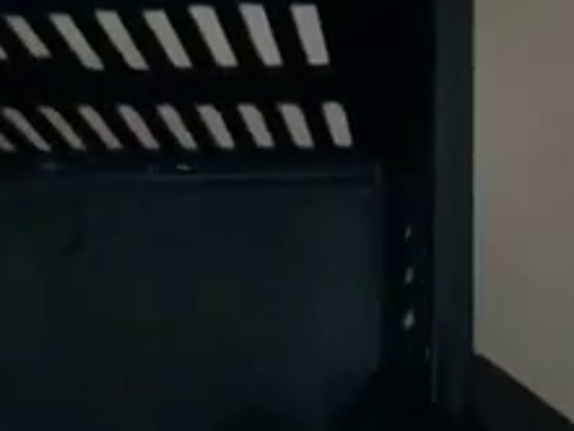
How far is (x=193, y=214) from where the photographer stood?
6.13 inches

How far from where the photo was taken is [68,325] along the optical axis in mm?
155

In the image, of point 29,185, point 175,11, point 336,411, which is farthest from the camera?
point 29,185

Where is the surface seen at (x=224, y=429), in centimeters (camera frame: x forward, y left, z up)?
(14.5, 1.0, -3.7)

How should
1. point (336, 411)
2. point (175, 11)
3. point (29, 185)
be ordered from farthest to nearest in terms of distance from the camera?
1. point (29, 185)
2. point (336, 411)
3. point (175, 11)

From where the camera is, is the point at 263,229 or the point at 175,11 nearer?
the point at 175,11

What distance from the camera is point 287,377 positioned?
0.145 m

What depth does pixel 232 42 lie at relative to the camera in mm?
123

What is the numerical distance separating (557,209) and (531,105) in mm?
20

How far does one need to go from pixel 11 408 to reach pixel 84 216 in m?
0.037

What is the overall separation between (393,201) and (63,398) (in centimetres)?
6.8

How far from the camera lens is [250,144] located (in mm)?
150

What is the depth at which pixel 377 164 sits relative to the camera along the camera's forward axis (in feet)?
0.492

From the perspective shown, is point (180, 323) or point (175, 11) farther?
point (180, 323)

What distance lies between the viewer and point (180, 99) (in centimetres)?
14.0

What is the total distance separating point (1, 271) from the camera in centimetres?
16.0

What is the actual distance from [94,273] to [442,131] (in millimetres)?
82

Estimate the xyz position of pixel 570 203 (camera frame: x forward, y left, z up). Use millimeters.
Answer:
(143, -50, 2)

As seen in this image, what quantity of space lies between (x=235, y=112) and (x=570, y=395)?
0.239 feet

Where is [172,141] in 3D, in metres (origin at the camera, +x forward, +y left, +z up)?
(0.151, 0.020, 0.013)

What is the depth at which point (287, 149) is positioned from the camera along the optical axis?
0.150m

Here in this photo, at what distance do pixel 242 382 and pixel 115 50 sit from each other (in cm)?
5.9
